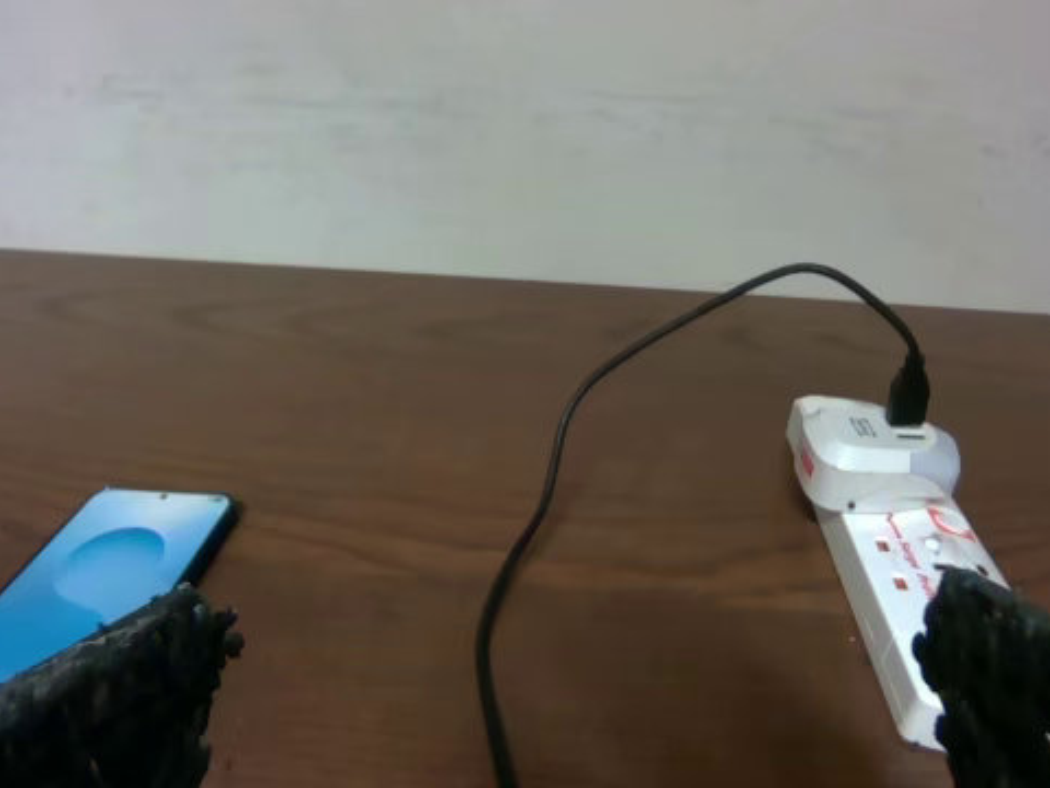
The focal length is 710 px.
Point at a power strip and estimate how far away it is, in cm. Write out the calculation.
Location: (880, 469)
Endpoints: (842, 584), (974, 532)
Apparent size = sqrt((974 - 842)^2 + (584 - 532)^2) = 142 px
True size: about 6.7 cm
Depth = focal length * true size / apparent size = 710 * 6.7 / 142 = 33.5 cm
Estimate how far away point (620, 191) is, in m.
0.58
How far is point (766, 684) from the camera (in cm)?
27.8
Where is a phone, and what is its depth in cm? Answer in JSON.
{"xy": [132, 548], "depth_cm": 32.2}
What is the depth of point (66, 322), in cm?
52.8
